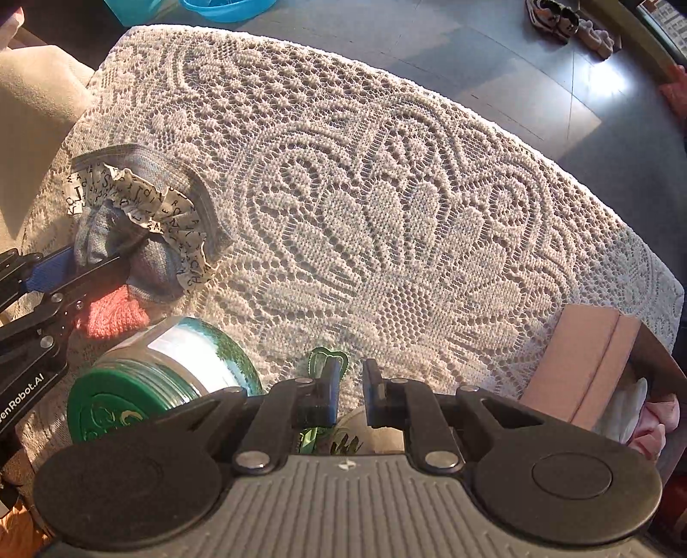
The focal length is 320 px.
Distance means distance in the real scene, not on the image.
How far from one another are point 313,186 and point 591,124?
44.79 inches

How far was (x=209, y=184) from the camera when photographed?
223 mm

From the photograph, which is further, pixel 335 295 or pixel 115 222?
pixel 335 295

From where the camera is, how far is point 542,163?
0.751 ft

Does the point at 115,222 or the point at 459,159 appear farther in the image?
the point at 459,159

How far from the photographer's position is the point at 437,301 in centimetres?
23.5

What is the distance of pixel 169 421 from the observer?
0.063 meters

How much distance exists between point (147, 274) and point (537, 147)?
0.966 m

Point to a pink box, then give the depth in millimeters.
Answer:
(593, 365), 170 millimeters

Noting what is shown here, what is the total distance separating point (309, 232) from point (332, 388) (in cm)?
15.0

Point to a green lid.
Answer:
[142, 386]

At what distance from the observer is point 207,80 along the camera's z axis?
8.48 inches

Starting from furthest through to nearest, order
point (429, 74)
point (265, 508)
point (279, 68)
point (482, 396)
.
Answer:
point (429, 74) > point (279, 68) > point (482, 396) > point (265, 508)

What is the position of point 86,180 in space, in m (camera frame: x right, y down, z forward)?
(-0.171, -0.071, 0.149)

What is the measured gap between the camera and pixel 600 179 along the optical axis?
76.1cm

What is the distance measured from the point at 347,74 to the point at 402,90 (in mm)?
47

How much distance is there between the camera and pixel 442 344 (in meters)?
0.237

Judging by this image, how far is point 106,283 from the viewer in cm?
15.2

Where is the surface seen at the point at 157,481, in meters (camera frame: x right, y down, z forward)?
(-0.035, 0.036, 0.043)
